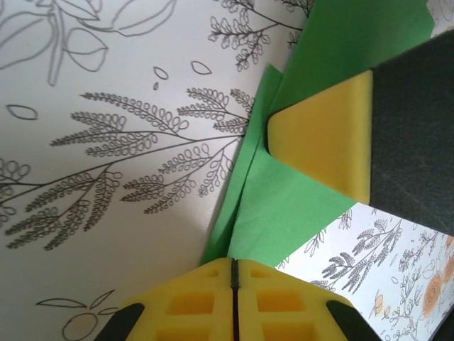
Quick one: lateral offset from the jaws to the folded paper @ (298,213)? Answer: 0.028 m right.
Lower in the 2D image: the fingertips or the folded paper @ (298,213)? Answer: The fingertips.
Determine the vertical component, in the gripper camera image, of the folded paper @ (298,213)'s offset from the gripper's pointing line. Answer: 0.003 m up.
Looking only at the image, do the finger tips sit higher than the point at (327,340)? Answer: Yes.
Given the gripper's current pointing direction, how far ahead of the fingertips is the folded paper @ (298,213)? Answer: Around 0.030 m.
